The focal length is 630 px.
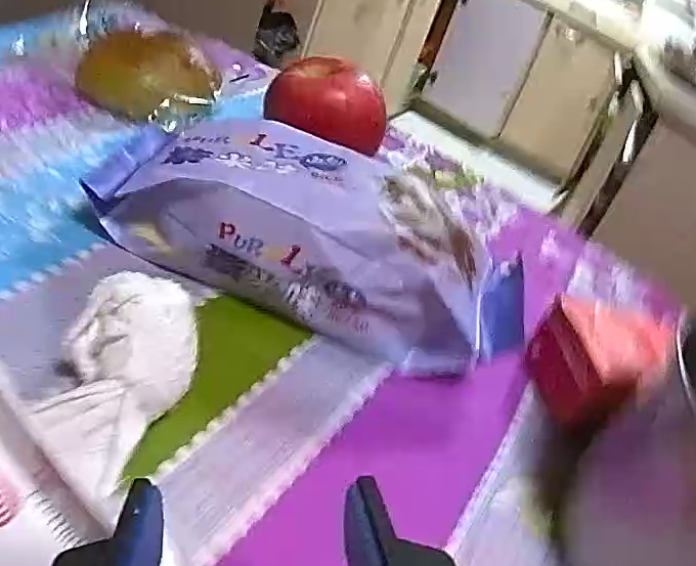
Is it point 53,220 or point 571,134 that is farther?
point 571,134

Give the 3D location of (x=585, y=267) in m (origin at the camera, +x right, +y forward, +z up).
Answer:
(0.175, 0.439, 0.014)

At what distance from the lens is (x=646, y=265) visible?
4.370ft

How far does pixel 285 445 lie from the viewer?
0.224m

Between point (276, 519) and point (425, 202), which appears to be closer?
point (276, 519)

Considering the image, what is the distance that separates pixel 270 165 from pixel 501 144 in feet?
8.794

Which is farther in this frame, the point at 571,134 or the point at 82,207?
the point at 571,134

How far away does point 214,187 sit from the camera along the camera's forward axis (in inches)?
9.94

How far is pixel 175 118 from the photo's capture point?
15.21 inches

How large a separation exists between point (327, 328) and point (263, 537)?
101mm

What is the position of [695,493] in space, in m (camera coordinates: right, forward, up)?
(0.110, 0.166, -0.061)

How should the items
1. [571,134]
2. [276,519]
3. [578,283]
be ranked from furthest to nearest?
1. [571,134]
2. [578,283]
3. [276,519]

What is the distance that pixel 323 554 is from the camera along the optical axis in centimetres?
19.4

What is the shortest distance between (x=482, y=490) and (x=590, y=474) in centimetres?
4.6

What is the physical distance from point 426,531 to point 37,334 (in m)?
0.165

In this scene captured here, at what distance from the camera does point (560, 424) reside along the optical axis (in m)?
0.284

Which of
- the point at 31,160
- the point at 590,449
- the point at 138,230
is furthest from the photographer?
the point at 31,160

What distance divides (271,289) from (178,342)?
0.057 meters

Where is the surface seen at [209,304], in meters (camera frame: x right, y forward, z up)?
(-0.060, 0.267, -0.009)

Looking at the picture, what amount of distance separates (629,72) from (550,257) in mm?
1672

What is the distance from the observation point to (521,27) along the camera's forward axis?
2516 mm

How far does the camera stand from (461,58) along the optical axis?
2.690 m

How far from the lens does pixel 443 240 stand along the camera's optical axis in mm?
281
